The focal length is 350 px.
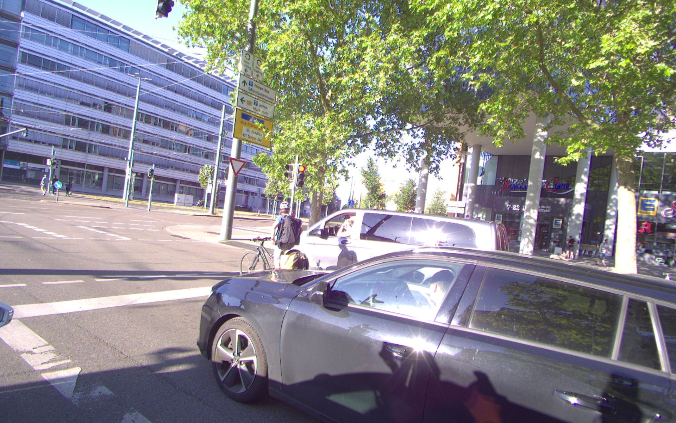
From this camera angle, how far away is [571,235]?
90.1 feet

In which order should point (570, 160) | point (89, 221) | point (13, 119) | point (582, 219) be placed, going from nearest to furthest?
point (570, 160) → point (89, 221) → point (582, 219) → point (13, 119)

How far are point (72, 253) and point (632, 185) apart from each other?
53.1 ft

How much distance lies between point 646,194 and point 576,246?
1083cm

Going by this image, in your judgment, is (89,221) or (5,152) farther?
(5,152)

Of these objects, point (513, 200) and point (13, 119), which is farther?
point (13, 119)

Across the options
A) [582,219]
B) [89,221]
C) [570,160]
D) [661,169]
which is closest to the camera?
[570,160]

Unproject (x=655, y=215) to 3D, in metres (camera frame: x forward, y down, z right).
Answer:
(30.84, -0.44, 28.01)

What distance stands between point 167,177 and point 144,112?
35.6ft

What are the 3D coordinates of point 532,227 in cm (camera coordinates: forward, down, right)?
(2276, 42, 1266)

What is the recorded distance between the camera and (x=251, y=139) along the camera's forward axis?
592 inches

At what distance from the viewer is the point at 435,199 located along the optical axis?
52825mm

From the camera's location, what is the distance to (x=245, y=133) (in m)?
14.7

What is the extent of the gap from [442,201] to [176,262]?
162 ft

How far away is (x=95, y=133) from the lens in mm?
52569

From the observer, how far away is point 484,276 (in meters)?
2.10

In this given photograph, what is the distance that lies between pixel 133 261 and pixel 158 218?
53.9 ft

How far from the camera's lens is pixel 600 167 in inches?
1303

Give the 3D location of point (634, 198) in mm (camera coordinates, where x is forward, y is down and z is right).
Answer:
(11270, -695, 9571)

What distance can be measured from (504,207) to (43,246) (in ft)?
116

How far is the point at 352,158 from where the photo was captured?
15.4 m

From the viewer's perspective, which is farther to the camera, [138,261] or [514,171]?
[514,171]

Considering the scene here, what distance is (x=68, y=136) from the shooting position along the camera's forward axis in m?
50.2
